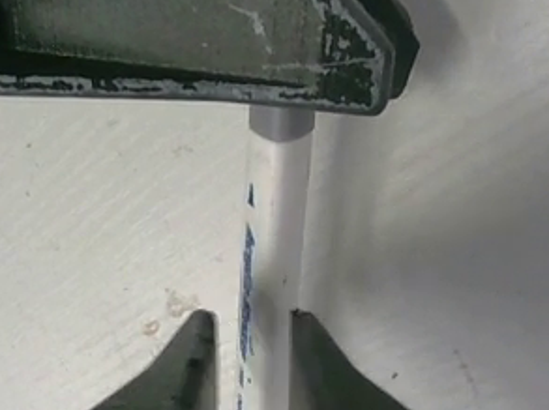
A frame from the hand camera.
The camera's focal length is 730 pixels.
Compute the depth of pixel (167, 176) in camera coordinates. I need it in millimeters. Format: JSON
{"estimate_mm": 189}
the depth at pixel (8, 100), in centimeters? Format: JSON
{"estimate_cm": 21.5}
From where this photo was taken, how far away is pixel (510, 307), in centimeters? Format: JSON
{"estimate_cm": 14.7}
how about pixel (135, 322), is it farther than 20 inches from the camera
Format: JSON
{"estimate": false}
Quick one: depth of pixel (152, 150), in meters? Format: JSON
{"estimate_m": 0.190}
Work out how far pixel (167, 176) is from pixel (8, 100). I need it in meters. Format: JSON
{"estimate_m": 0.062}
